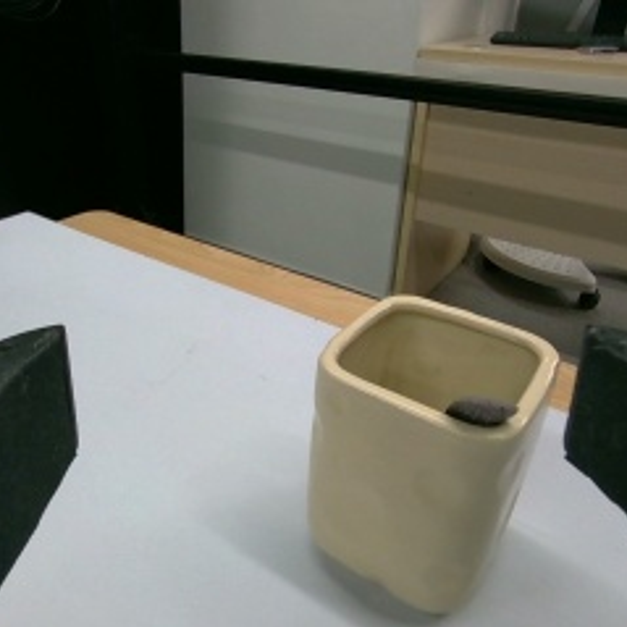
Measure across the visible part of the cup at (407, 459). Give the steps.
Physical span: about 12.2 cm
Edges: (368, 577), (457, 311)
Apparent span = sqrt((457 - 368)^2 + (577 - 311)^2) = 280 px
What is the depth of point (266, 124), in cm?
164.6
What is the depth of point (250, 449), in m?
0.33
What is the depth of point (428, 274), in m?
1.75
